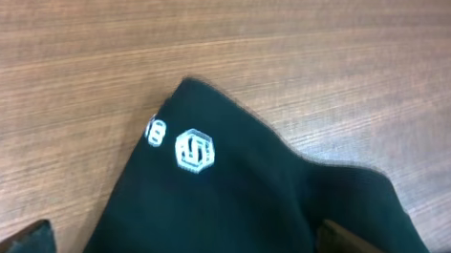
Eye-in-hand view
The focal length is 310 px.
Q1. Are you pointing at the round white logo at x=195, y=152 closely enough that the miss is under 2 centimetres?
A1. Yep

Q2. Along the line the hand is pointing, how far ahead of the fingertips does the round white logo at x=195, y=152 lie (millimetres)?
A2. Approx. 61 millimetres

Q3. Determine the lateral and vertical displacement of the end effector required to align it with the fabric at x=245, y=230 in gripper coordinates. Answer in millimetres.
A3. 28 millimetres right / 38 millimetres down

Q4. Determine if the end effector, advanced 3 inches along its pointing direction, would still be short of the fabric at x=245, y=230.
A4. Nope

